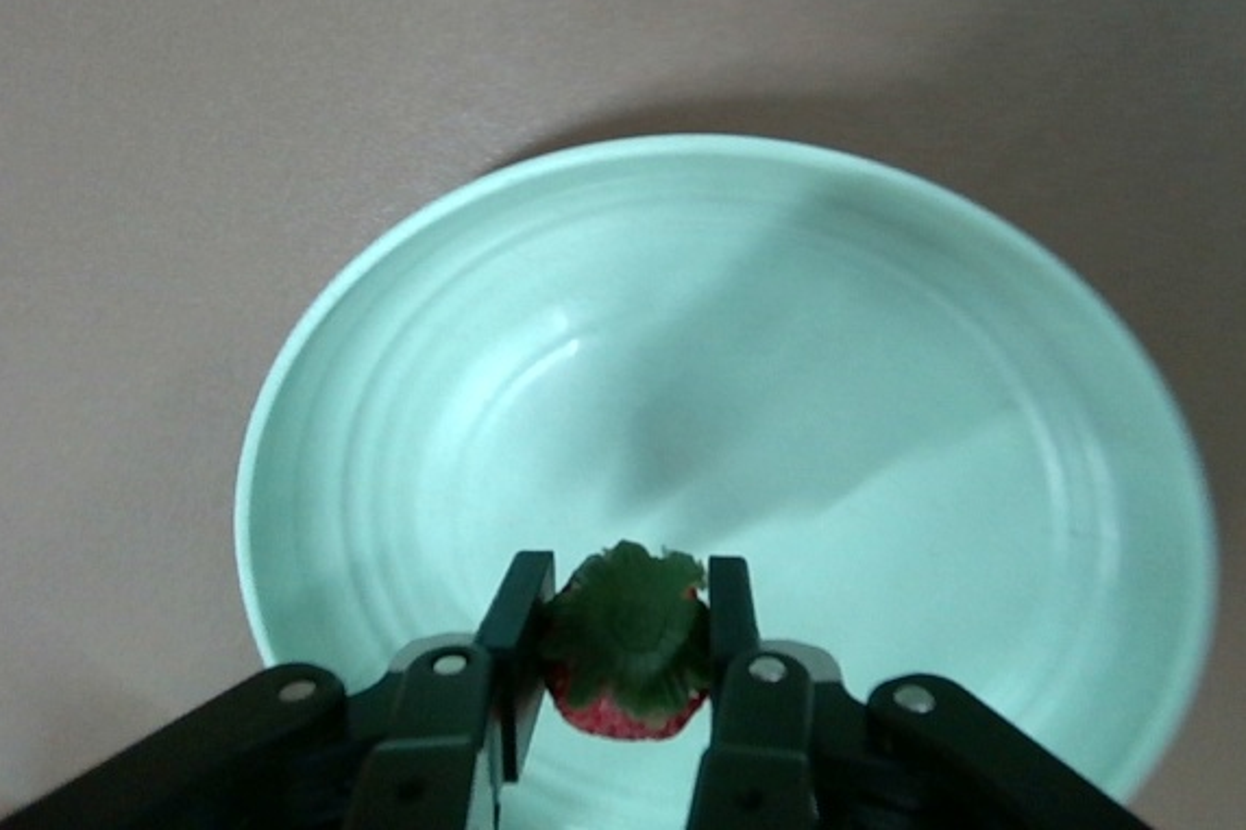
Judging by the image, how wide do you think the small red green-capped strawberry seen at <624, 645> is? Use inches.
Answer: ~1 in
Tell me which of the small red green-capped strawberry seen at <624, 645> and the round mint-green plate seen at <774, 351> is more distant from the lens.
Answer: the round mint-green plate
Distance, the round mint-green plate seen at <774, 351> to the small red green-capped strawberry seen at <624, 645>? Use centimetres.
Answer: ~7 cm
